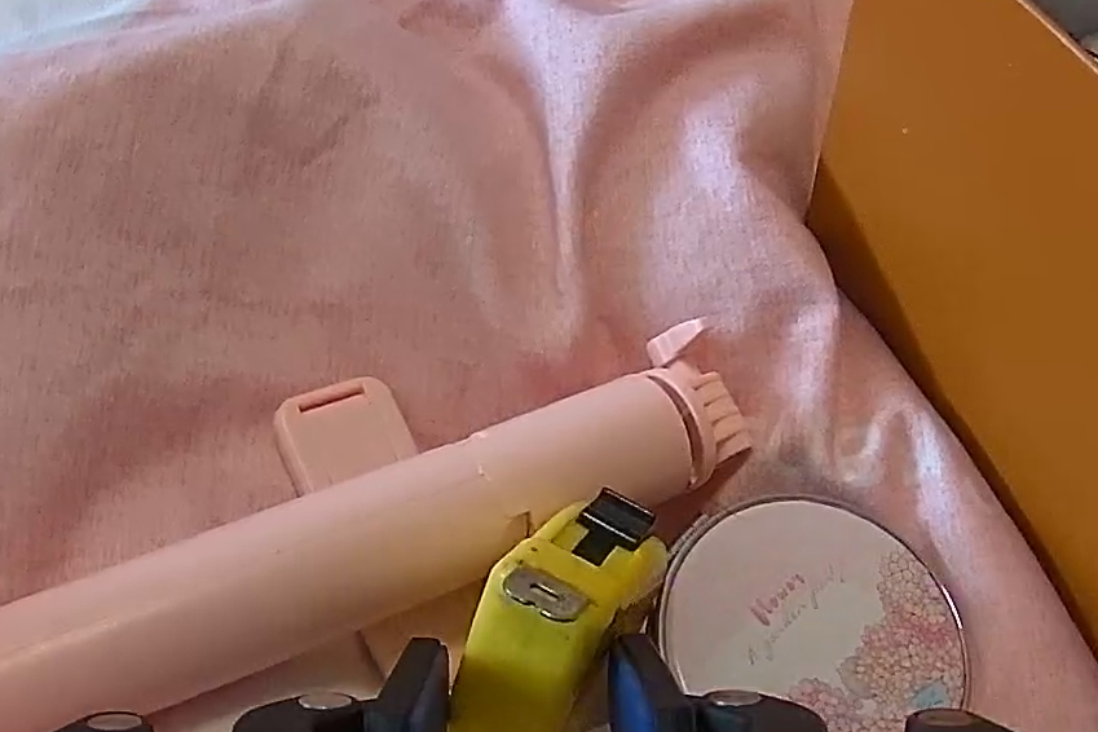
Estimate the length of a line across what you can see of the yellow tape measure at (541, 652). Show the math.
Actual size ~ 2.0 cm
Edge pixels: (474, 613), (588, 680)
Size in the image = sqrt((588 - 474)**2 + (680 - 613)**2) = 132 px
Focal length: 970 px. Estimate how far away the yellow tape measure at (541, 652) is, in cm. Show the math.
Depth = focal length * actual size / size in the image = 970 * 2.0 / 132 = 14.7 cm
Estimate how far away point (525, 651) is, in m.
0.142
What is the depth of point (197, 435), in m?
0.197
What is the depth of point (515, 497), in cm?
18.4
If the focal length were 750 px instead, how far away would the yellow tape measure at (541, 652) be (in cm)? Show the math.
Depth = focal length * actual size / size in the image = 750 * 2.0 / 132 = 11.4 cm
